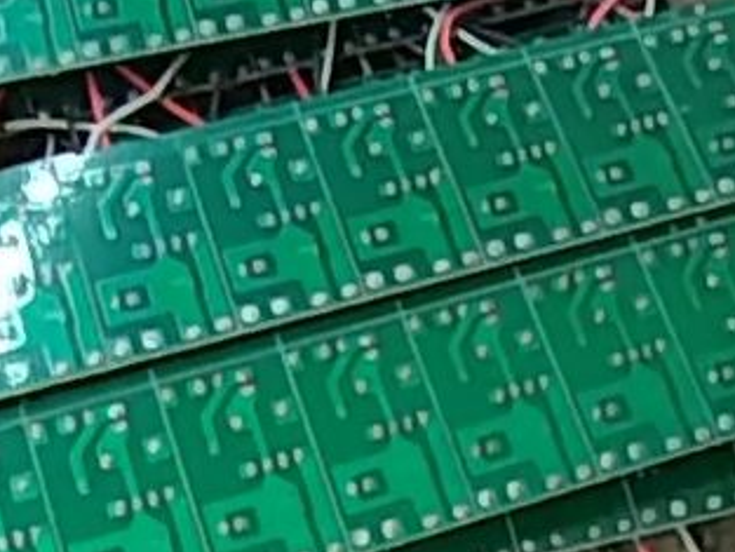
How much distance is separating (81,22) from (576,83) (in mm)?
86

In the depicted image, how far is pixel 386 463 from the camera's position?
0.224 meters

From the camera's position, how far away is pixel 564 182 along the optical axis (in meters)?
0.243

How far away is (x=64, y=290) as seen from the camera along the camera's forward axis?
228 mm

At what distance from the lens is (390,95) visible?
0.249 m

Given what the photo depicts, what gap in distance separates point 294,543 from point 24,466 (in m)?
0.042

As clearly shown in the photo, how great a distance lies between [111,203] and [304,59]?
5.5cm

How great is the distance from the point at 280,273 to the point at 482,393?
37mm

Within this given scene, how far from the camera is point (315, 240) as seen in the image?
0.770 feet

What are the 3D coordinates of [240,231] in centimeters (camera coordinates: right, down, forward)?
(-2.0, -0.7, 23.5)

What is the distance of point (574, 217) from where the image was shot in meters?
0.240

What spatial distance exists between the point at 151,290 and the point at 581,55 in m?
0.085

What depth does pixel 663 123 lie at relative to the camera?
0.249 meters

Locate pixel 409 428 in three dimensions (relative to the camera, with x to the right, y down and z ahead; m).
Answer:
(0.007, 0.024, 0.227)

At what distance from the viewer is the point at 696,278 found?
0.241m

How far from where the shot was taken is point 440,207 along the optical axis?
0.783 ft

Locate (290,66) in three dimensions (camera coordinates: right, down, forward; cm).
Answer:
(-1.4, -3.8, 27.3)

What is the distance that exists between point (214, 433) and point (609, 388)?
0.206ft
